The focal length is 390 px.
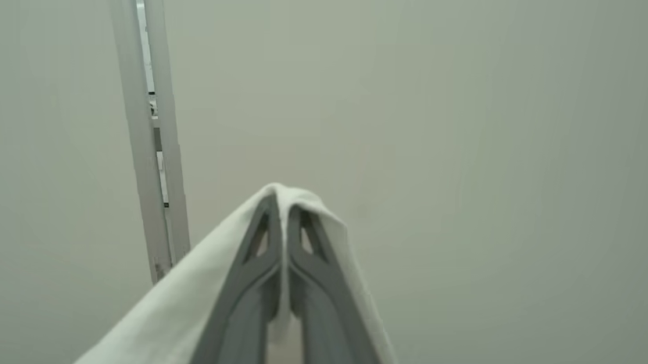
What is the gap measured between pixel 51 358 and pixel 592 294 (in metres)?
1.00

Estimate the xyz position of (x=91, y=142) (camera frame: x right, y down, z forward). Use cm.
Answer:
(-39.4, -6.7, 60.7)

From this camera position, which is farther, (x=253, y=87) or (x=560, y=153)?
(x=560, y=153)

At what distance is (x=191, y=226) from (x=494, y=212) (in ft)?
1.66

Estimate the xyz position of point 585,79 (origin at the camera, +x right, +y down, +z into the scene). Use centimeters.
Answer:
(39.9, -15.9, 64.1)

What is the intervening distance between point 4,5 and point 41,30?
7.6 cm

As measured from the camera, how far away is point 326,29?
0.59 meters

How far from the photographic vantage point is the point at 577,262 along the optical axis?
704 mm

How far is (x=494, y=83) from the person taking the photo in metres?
0.63

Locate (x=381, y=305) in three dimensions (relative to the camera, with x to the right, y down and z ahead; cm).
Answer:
(9.8, 21.6, 69.4)

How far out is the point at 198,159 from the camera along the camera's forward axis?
2.049 feet

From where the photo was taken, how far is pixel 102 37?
575 mm

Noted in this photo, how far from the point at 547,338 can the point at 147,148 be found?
76.9cm

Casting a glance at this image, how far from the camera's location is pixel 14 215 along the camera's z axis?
24.48 inches

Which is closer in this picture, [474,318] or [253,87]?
[253,87]

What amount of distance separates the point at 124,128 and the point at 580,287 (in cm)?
81.9

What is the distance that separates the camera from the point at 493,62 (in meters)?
0.62

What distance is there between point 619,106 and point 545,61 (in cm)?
14.2

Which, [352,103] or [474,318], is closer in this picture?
[352,103]

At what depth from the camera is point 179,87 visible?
0.60 meters

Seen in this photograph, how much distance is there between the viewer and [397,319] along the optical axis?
0.70 m
